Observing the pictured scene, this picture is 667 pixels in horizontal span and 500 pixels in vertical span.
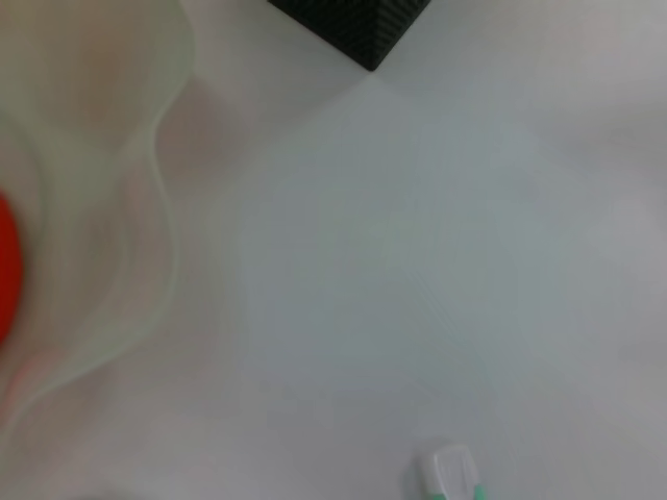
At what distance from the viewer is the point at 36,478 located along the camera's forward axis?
0.20 meters

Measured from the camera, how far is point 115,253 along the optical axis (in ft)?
0.69

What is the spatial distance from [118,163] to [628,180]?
0.17 metres

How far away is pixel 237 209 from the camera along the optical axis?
0.22 meters

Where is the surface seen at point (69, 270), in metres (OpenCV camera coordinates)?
(-0.085, 0.006, 0.211)

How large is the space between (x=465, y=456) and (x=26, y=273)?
0.502ft

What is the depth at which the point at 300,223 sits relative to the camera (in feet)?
0.71

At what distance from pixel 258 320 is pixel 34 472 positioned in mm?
84

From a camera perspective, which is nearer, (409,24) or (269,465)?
(269,465)

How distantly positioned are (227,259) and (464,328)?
3.20 inches

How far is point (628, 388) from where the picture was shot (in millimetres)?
200

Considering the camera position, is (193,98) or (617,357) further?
(193,98)

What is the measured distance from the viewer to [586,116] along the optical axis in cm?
22.1

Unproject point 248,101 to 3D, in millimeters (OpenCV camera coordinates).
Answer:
(-28, -54, 226)

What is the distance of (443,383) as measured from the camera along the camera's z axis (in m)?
0.20

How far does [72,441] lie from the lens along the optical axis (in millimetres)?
202

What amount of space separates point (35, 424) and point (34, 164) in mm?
87

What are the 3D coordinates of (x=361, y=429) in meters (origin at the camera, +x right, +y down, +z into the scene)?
(0.011, 0.056, 0.200)

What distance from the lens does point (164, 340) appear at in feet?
0.68

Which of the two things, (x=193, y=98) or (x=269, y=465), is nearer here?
(x=269, y=465)

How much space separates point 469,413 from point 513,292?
0.136 ft
